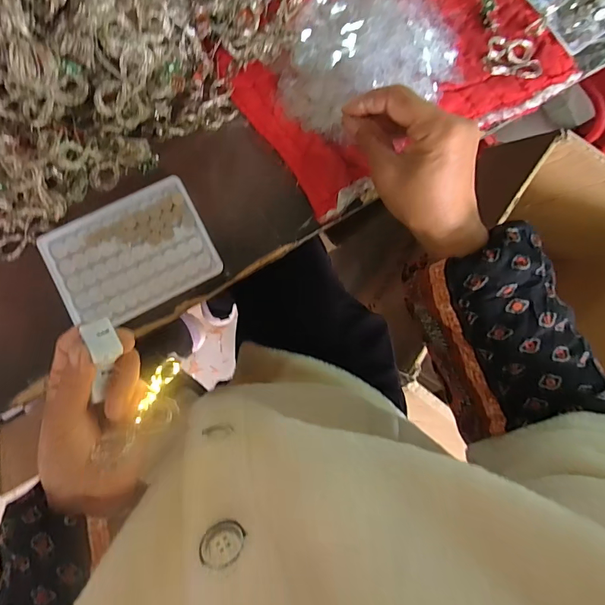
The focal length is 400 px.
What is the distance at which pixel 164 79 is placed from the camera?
0.931 feet

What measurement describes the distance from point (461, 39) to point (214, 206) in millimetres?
296

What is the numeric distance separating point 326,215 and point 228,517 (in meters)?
0.243

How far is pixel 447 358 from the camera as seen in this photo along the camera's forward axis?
34.9cm

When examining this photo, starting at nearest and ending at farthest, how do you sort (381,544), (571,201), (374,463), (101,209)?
(381,544) → (374,463) → (101,209) → (571,201)

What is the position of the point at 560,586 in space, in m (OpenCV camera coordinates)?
(0.096, 0.106, 0.187)

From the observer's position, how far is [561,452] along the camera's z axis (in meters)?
0.299

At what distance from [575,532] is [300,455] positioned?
5.00 inches

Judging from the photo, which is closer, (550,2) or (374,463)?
(374,463)

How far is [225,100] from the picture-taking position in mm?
333

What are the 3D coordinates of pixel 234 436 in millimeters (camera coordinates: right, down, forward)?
(-52, 94, 300)

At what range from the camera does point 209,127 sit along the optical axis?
0.335 meters

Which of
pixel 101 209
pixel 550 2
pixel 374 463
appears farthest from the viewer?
pixel 550 2

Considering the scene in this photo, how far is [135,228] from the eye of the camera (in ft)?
1.039

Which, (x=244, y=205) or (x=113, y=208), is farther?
(x=244, y=205)

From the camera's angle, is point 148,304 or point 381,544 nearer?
point 381,544

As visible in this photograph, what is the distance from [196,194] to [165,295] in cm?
9.6

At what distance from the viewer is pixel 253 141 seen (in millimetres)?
348

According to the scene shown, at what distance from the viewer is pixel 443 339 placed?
0.341 m

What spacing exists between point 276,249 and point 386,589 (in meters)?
0.244

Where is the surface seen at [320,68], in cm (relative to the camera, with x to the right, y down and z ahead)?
(1.5, -22.0, 34.7)

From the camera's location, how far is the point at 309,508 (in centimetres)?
22.4

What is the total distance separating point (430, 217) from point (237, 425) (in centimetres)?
21.0
